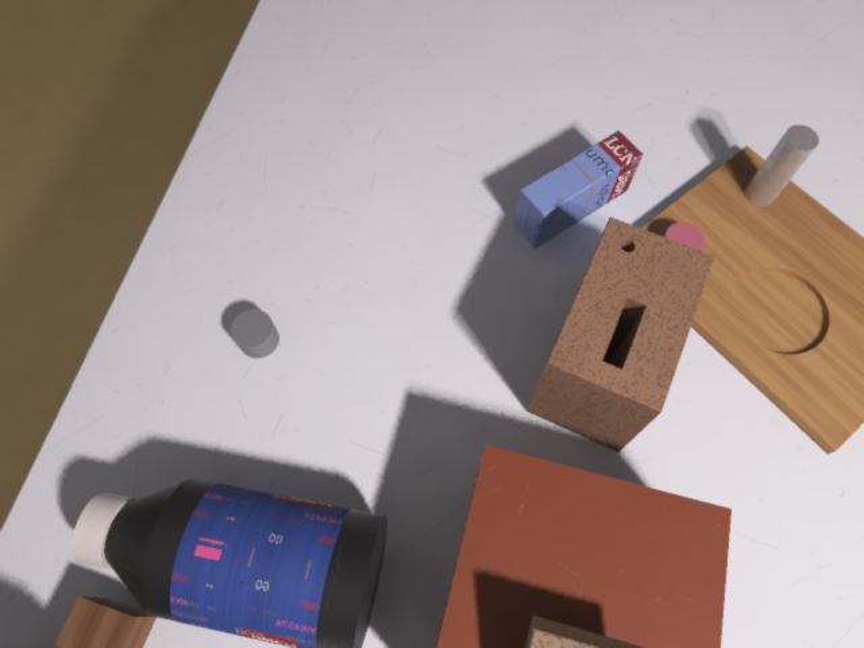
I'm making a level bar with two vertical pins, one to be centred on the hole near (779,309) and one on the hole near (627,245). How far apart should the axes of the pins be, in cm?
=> 9.6
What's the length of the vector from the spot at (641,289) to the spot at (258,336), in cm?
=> 18.8
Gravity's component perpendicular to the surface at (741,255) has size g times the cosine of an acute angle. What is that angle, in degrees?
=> 0
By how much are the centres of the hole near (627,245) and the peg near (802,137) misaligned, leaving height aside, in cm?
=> 12.3
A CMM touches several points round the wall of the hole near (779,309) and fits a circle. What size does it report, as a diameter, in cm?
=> 5.2
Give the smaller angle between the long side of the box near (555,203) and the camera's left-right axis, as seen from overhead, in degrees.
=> 35
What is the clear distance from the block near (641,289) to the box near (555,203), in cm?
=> 3.3
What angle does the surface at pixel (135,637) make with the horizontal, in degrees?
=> 90
